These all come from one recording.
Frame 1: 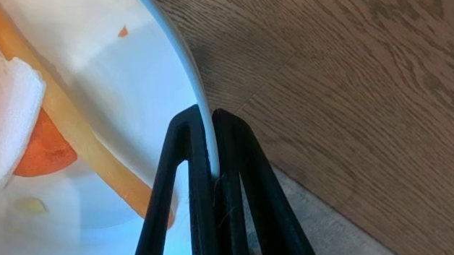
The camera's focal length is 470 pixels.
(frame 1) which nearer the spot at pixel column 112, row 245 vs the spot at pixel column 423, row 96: spot at pixel column 112, row 245
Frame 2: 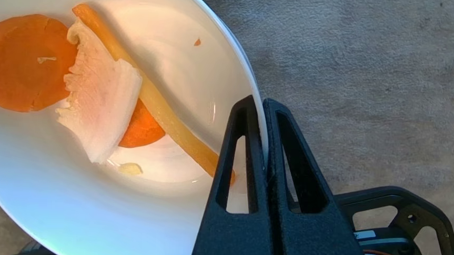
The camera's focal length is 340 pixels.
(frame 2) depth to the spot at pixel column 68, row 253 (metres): 0.14
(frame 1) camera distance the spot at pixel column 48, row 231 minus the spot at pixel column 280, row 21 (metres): -0.40
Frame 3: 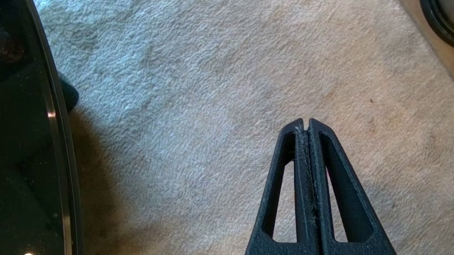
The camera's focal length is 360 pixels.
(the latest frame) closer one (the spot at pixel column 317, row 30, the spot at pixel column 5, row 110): spot at pixel column 5, row 110
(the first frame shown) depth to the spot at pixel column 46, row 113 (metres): 0.14
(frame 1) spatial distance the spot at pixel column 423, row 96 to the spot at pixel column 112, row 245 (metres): 0.54
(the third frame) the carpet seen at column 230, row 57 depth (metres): 0.67
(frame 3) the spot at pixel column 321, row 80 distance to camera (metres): 0.64
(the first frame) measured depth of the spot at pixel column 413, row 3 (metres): 0.55
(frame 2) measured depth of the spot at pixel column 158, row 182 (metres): 0.17
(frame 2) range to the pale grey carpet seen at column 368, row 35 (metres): 0.70
